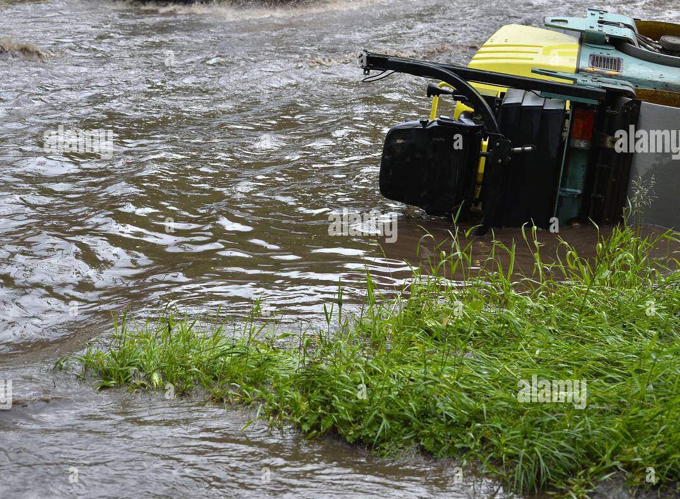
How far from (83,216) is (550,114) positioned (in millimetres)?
3341

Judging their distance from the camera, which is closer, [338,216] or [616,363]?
[616,363]

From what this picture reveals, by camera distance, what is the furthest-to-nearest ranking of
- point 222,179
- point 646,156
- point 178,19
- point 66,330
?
point 178,19, point 222,179, point 646,156, point 66,330

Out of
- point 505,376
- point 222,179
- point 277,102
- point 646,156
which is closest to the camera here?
point 505,376

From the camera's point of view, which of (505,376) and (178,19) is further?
(178,19)

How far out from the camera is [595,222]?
5820 mm

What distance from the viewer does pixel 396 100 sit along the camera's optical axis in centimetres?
961

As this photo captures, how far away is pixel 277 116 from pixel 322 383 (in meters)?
5.51

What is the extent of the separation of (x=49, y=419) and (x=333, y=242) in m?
2.78

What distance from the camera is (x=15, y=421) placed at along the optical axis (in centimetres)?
351

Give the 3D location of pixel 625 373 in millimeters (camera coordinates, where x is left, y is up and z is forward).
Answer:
(-1254, -544, 3708)

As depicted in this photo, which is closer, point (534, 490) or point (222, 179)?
point (534, 490)

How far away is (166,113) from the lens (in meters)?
8.76

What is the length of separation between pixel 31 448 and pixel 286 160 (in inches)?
182

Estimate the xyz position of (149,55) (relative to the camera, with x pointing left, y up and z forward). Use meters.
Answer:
(2.43, 2.48, 10.96)

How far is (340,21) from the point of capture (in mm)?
13501

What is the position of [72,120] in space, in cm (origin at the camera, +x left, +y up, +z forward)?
(261, 126, 838)

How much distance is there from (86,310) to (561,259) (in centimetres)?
311

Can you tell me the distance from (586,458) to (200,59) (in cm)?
875

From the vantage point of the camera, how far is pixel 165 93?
9.46 metres

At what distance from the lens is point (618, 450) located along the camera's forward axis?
10.3 ft

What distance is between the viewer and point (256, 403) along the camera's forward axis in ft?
12.4

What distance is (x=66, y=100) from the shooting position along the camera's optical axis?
9.01 meters
